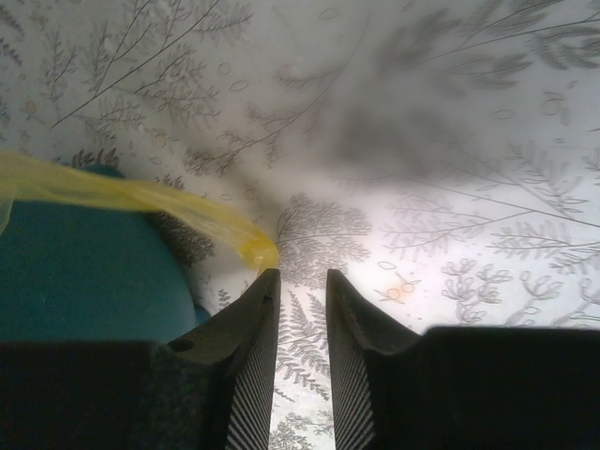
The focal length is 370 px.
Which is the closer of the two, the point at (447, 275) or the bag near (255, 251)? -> the point at (447, 275)
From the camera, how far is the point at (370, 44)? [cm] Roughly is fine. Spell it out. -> sixteen centimetres
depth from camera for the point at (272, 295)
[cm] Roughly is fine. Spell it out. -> twelve centimetres
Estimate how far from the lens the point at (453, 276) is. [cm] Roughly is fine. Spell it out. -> eighteen centimetres
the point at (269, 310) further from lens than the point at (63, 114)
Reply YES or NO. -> NO
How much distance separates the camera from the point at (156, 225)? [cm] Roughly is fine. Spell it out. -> twenty-four centimetres
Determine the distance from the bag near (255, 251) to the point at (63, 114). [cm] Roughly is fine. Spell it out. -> sixteen centimetres
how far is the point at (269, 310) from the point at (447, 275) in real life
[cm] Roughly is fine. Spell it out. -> eleven centimetres
